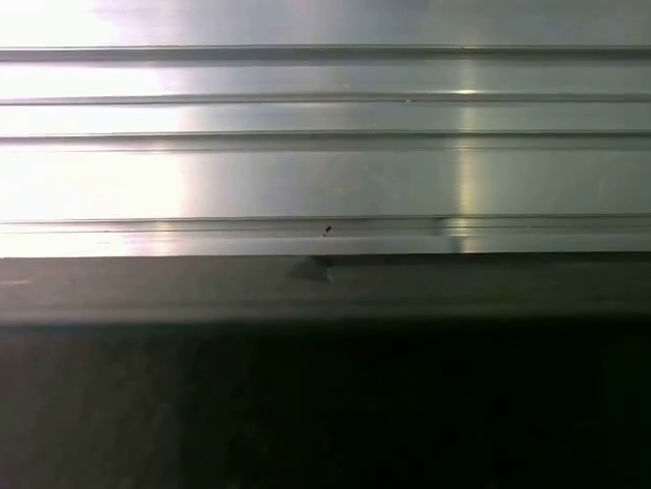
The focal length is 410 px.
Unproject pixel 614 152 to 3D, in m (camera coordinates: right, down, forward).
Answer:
(0.143, -0.046, 0.202)

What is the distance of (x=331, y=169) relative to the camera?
0.663ft

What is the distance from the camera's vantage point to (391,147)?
0.661 ft

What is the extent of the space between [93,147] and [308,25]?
115 mm

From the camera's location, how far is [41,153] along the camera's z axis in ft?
0.62

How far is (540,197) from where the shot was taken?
20.7 centimetres

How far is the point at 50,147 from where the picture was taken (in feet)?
0.62

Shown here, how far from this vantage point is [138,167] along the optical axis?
7.69 inches

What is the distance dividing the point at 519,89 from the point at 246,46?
0.416ft

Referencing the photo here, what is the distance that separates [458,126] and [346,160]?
0.178ft

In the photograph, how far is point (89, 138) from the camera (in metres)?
0.19

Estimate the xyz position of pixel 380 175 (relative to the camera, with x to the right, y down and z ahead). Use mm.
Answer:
(27, -34, 204)

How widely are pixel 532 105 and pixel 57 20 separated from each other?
0.725 feet

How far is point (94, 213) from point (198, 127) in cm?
6.7

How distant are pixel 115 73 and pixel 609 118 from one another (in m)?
0.23

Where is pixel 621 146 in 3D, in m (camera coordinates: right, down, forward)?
(0.146, -0.048, 0.201)

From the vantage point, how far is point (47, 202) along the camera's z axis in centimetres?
19.4

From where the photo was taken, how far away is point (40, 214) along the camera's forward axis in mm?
195
